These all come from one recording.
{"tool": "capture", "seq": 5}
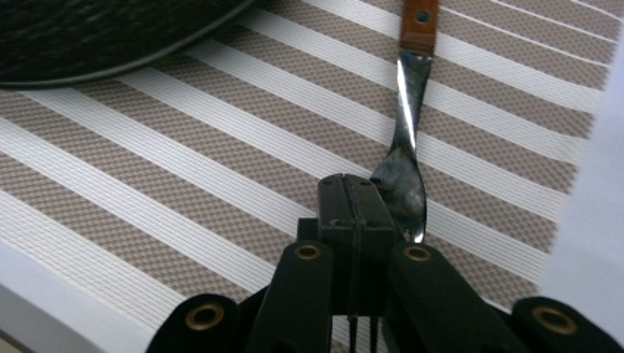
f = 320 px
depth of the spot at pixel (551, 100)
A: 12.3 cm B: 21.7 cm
A

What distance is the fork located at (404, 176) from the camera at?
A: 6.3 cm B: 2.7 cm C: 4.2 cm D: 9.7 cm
D

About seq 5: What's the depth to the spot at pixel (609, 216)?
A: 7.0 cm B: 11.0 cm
B

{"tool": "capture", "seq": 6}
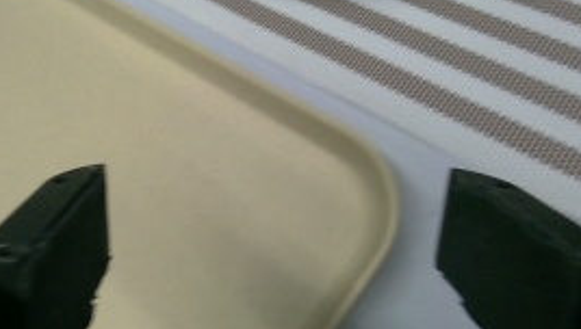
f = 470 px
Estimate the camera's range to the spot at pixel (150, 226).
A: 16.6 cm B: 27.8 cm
A

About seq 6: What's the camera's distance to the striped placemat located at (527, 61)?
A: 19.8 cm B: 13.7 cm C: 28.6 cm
A

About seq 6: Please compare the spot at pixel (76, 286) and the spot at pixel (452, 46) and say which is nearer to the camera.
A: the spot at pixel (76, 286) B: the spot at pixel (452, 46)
A

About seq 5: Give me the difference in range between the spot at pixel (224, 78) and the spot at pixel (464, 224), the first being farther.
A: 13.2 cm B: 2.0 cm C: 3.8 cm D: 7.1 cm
B

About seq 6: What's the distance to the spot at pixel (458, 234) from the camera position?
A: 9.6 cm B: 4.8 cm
A

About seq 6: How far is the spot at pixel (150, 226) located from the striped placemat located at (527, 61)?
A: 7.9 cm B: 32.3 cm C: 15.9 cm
C

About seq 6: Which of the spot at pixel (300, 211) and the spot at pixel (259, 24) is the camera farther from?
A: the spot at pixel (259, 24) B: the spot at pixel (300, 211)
A

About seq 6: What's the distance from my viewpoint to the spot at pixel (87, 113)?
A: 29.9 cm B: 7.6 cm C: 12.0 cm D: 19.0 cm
D

